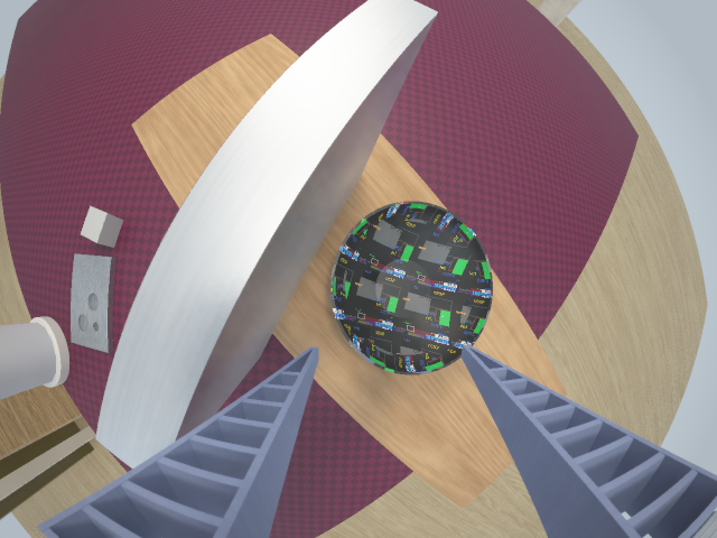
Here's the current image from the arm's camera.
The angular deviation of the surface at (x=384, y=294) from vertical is 90 deg.
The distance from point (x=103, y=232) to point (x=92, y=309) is 89 millimeters.
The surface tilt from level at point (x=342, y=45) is 0 deg.
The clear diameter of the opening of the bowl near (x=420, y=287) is 144 millimeters.
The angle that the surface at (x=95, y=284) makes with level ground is 0 deg.
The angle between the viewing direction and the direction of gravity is 10 deg.
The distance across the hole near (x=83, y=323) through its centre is 20 millimeters.
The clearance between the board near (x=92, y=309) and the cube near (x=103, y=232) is 11 millimeters.
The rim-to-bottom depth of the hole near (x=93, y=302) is 6 millimeters.
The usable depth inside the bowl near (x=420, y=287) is 44 millimeters.
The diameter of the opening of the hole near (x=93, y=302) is 20 millimeters.
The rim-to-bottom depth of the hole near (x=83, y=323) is 4 millimeters.
